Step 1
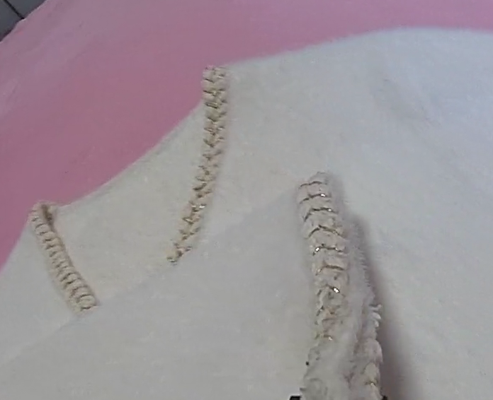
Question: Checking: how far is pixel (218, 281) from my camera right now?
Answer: 21.2 centimetres

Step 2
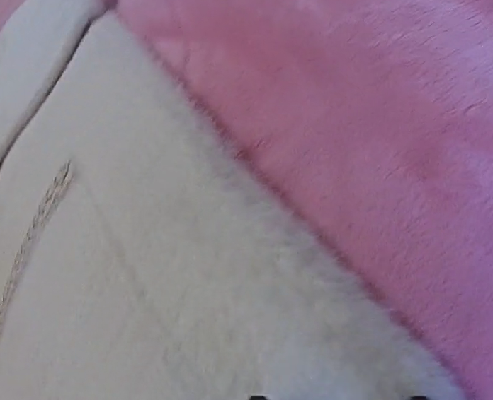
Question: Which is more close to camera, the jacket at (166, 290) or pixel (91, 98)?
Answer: The jacket at (166, 290)

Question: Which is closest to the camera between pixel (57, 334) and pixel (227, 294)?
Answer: Pixel (227, 294)

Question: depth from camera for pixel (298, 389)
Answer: 13.2 centimetres

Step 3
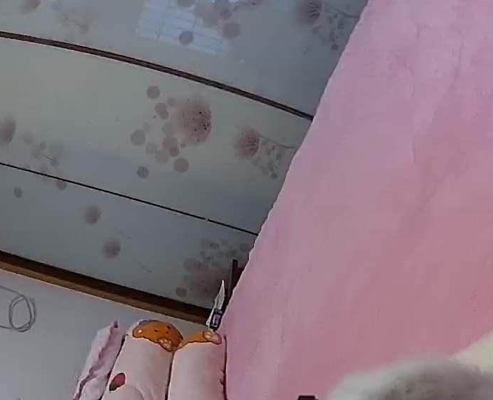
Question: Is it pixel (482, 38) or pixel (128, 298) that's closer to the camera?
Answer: Pixel (482, 38)

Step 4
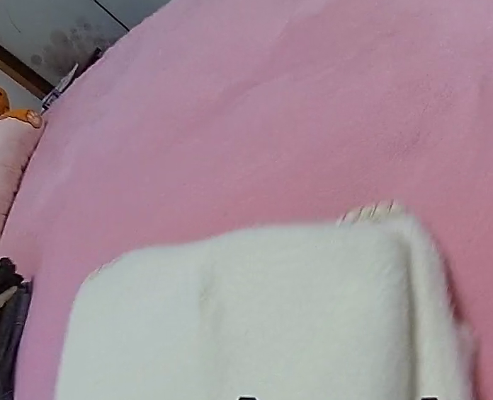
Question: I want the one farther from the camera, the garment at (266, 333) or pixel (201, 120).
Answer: Pixel (201, 120)

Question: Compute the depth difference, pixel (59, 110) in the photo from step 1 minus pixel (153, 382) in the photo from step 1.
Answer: 29.9 centimetres

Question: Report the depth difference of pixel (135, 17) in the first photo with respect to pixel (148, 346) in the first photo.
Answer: 35.0 centimetres

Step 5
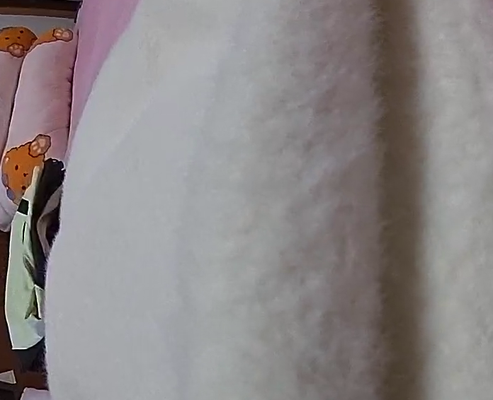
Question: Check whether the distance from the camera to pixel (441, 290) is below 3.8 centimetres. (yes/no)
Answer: No

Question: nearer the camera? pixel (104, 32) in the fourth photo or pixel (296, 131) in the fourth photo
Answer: Pixel (296, 131) in the fourth photo

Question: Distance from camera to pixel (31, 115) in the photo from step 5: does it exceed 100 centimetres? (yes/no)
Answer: Yes

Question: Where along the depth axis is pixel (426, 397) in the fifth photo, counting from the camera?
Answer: 5.5 centimetres

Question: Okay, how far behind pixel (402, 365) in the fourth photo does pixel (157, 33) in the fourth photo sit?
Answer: 85.9 centimetres

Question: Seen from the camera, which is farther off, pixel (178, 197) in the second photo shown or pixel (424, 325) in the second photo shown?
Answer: Pixel (178, 197) in the second photo shown

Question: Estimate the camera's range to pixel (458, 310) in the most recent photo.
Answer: 5.7 centimetres

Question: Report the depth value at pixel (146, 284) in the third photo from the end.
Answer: 261.4 centimetres

